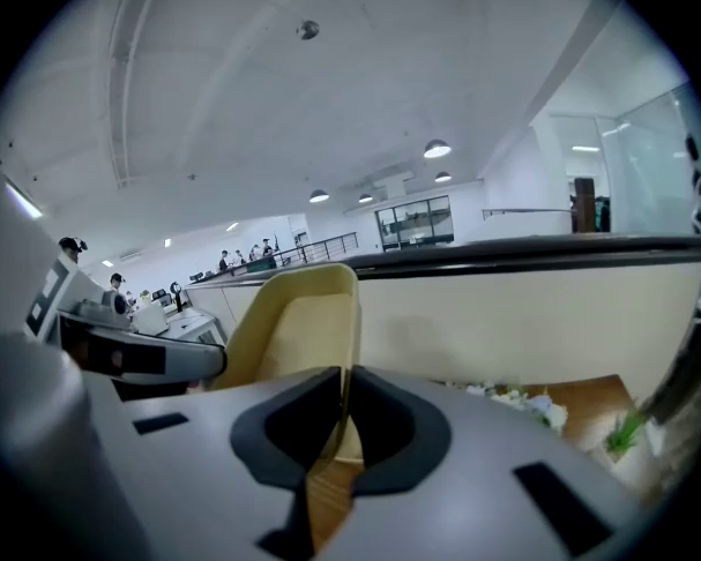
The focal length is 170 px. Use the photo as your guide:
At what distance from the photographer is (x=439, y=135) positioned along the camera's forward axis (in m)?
3.255

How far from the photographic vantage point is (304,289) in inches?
7.36

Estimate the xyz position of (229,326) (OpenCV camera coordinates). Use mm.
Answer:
(-827, 313, 1030)

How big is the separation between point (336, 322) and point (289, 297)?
2.55 inches

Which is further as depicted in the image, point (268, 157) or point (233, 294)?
point (268, 157)

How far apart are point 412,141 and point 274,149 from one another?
3275 millimetres

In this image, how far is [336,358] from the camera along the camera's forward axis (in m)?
0.147

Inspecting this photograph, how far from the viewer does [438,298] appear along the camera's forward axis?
0.293 m

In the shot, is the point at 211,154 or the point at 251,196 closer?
the point at 211,154

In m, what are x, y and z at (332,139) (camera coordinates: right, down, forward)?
(-0.391, -3.064, 3.153)

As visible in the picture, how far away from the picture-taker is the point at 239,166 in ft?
9.864

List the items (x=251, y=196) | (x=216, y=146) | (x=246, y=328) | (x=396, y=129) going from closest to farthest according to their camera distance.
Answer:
(x=246, y=328)
(x=216, y=146)
(x=396, y=129)
(x=251, y=196)

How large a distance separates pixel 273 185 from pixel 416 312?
16.049 ft

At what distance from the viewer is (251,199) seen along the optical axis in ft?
12.386

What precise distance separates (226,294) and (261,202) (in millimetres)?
4205

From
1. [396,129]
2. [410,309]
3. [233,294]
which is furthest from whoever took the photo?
[396,129]

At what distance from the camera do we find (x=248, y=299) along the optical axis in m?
0.691

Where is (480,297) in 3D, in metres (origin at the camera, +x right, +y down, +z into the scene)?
(0.218, 0.028, 0.253)

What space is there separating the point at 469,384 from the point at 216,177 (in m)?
4.571

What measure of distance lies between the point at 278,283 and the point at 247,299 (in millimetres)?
646

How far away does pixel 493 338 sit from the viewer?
257 mm

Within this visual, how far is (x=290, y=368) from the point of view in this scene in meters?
0.151

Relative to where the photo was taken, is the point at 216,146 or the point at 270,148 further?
the point at 270,148
